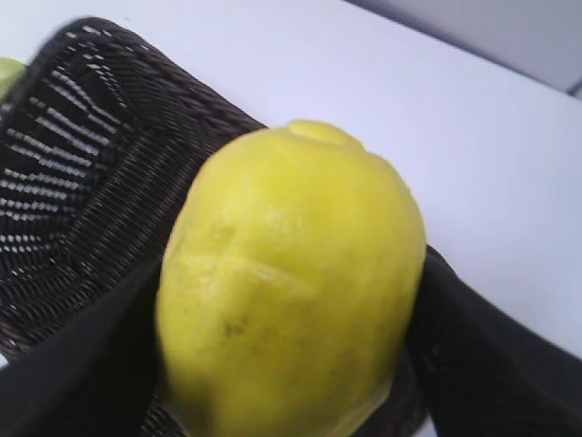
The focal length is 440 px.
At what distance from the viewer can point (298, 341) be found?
86mm

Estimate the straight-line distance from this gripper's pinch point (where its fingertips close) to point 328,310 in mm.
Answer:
36

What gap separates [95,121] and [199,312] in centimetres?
34.1

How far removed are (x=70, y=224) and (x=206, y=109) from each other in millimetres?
175

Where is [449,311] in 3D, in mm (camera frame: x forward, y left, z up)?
(91, -32, -22)

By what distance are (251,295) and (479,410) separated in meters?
0.04

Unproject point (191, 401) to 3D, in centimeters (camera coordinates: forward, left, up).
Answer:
(9.1, 2.1, -4.1)

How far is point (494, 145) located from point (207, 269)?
30.1cm

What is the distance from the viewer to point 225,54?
0.40 meters

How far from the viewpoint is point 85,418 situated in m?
0.07

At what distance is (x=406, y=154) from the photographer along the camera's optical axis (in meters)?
0.35

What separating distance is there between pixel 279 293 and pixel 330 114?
30.1 cm

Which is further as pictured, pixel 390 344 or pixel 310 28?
pixel 310 28

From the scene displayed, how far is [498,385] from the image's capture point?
0.07 meters

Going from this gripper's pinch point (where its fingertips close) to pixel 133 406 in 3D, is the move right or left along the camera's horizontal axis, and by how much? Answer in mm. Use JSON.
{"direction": "left", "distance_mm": 33}

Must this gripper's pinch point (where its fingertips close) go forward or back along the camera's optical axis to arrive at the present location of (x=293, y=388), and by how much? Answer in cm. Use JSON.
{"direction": "back", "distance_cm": 3.4}

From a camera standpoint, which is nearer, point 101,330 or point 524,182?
point 101,330

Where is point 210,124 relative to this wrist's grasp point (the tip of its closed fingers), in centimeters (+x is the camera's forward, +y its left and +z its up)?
(20.2, 5.9, 8.2)

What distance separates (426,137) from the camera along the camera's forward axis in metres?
0.35

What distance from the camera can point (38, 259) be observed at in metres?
0.37

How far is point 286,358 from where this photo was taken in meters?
0.09

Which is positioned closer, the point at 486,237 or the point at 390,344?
the point at 390,344

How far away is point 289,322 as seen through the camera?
8.5cm

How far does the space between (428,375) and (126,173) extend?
0.34 meters

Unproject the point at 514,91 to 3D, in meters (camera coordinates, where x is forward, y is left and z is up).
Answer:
(0.342, -0.168, 0.084)
